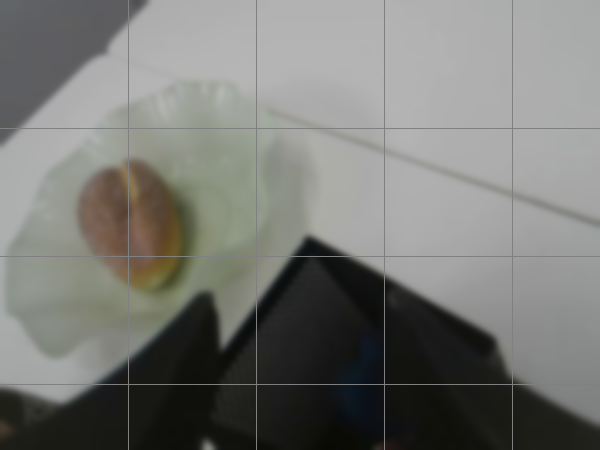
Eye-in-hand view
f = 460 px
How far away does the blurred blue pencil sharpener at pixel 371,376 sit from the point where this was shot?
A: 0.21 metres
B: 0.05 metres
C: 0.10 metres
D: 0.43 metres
A

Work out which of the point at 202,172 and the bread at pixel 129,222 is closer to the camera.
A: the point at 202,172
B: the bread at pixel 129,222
B

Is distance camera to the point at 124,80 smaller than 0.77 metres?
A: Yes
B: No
A

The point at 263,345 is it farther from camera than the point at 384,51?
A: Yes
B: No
B

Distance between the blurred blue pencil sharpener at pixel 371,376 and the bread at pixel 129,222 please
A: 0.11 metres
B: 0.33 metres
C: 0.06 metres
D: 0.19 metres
D

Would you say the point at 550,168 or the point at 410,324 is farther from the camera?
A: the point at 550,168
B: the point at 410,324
A

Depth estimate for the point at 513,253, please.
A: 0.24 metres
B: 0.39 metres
A

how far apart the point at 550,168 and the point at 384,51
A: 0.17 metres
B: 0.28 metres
A

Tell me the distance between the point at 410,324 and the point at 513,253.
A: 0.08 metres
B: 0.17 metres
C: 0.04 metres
B

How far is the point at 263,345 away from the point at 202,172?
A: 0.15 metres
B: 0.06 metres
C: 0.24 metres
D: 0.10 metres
C

